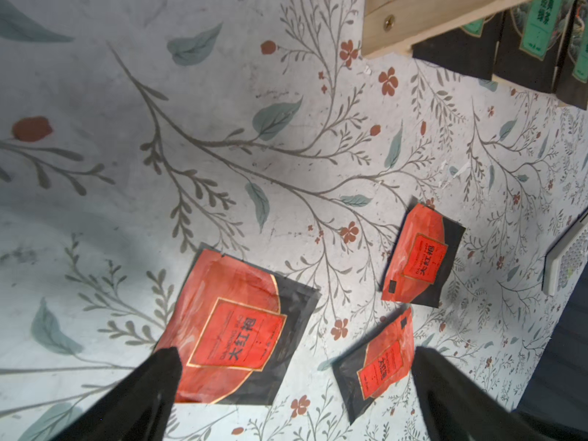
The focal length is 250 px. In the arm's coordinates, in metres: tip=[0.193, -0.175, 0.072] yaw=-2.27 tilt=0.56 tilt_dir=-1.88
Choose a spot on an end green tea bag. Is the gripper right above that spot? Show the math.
End green tea bag: at (534, 26)
Where the gripper would land: (243, 289)
Offset right in the picture ≈ 0.210 m
Offset up in the picture ≈ 0.152 m
Picture right, in the arm's axes = (cos(yaw), sin(yaw)) = (cos(-2.27), sin(-2.27)) = (-0.644, -0.765)
Picture up, in the arm's axes = (-sin(yaw), cos(yaw)) = (0.765, -0.644)
Move = offset right × picture right + offset up × picture up = 0.210 × (-0.644, -0.765) + 0.152 × (0.765, -0.644) = (-0.019, -0.259) m
Target = tip + move = (0.193, -0.175) + (-0.019, -0.259) = (0.174, -0.434) m
Distance to move = √((-0.019)² + (-0.259)²) = 0.260 m
Lined up (within 0.02 m)? 0.260 ≥ 0.02, so no
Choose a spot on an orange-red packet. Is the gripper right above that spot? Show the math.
Orange-red packet: at (427, 245)
Where the gripper would land: (243, 289)
Offset right in the picture ≈ 0.164 m
Offset up in the picture ≈ -0.003 m
Picture right, in the arm's axes = (cos(yaw), sin(yaw)) = (cos(-2.27), sin(-2.27)) = (-0.644, -0.765)
Picture up, in the arm's axes = (-sin(yaw), cos(yaw)) = (0.765, -0.644)
Move = offset right × picture right + offset up × picture up = 0.164 × (-0.644, -0.765) + (-0.003) × (0.765, -0.644) = (-0.108, -0.124) m
Target = tip + move = (0.193, -0.175) + (-0.108, -0.124) = (0.085, -0.299) m
Distance to move = √((-0.108)² + (-0.124)²) = 0.164 m
Lined up (within 0.02 m)? 0.164 ≥ 0.02, so no
